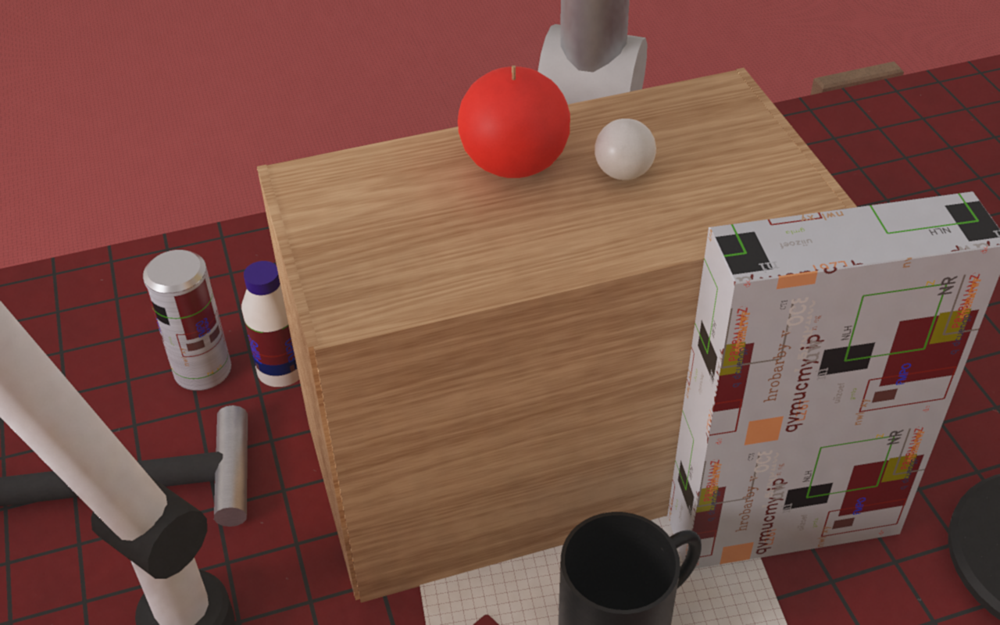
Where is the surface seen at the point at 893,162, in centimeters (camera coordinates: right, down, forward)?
(43.4, -16.6, 133.4)

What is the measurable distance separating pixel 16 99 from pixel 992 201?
96.55 inches

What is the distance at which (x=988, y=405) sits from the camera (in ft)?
3.569

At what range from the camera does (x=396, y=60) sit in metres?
3.080

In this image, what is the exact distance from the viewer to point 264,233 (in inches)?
49.86

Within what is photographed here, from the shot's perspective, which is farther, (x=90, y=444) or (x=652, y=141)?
(x=652, y=141)

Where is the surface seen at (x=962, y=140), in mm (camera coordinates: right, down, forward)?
(521, -194, 1360)

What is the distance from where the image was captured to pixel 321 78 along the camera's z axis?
3029 millimetres

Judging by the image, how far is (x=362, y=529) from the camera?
89.0 centimetres

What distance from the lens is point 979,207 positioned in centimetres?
78.8

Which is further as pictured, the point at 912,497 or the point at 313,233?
the point at 912,497

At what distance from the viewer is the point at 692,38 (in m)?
3.130

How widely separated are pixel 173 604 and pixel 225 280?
1.381ft

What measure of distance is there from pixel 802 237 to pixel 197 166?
222.5 centimetres

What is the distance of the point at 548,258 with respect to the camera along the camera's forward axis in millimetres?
802

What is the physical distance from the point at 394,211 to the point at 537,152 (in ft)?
0.352
